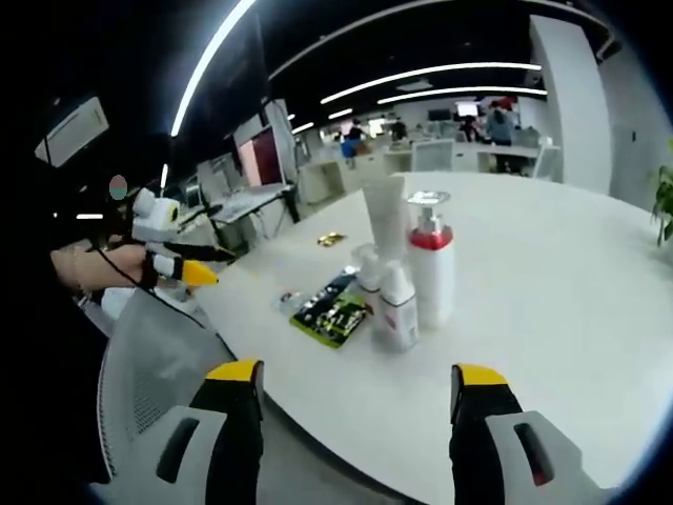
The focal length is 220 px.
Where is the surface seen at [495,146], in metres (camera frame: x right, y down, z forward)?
(1.869, -1.454, 2.093)

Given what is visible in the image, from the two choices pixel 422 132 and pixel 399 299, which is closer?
pixel 399 299

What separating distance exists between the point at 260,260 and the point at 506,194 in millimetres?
824

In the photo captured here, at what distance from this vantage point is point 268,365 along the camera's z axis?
26.3 centimetres

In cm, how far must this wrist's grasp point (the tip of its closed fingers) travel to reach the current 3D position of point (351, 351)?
14.6

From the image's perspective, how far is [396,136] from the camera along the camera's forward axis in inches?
175.25

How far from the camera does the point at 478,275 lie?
0.321 m

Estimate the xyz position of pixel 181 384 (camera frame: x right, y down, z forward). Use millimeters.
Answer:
(-281, 207, 244)

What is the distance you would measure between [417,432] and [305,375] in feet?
0.491

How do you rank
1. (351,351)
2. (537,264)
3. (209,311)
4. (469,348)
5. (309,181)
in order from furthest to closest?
(309,181) → (209,311) → (537,264) → (351,351) → (469,348)

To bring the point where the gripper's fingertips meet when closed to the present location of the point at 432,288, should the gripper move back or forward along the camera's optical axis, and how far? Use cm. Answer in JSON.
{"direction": "forward", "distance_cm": 9.4}

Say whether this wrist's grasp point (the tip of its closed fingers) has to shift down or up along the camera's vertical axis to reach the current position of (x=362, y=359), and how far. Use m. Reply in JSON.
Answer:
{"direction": "down", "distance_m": 0.064}

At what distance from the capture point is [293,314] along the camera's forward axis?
0.348 metres

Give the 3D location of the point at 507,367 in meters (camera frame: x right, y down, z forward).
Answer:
(0.175, 0.119, 0.177)

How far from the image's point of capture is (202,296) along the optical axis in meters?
0.482

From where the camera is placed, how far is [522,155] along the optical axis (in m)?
1.606

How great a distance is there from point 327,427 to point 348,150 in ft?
10.479

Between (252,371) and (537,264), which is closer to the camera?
(252,371)

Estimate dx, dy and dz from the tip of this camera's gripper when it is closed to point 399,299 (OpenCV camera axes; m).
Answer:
(0.035, -0.019, 0.072)

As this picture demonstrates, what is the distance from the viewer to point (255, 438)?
6.2 centimetres

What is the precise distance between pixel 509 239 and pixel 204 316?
2.231ft

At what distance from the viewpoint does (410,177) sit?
3.371 feet

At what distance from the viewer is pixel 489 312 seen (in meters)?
0.251

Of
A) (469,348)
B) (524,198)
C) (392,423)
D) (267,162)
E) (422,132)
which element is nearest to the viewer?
(392,423)

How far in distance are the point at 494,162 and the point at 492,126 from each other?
55.82 inches

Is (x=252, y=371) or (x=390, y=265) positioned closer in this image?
(x=252, y=371)

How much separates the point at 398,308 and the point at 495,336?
14.3cm
